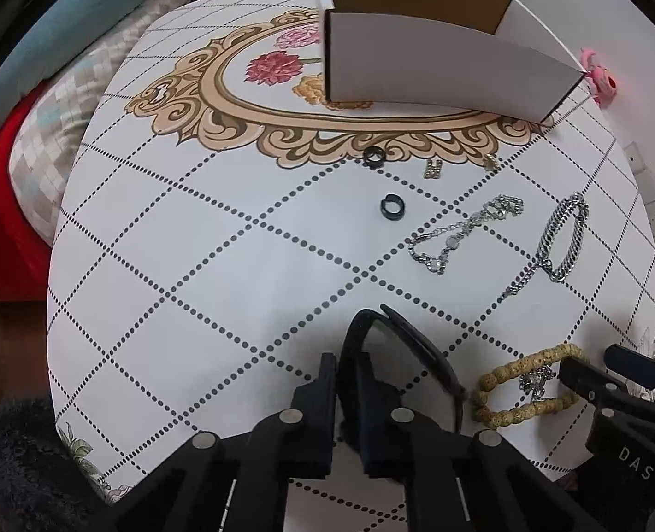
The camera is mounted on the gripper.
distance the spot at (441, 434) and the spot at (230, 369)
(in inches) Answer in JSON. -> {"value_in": 4}
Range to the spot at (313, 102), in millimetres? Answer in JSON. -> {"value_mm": 159}
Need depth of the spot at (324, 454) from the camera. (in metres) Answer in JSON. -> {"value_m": 0.06}
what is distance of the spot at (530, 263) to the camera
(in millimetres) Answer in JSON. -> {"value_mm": 134}
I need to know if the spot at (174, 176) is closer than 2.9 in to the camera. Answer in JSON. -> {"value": false}
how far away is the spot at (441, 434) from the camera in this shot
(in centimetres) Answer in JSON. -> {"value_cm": 6}
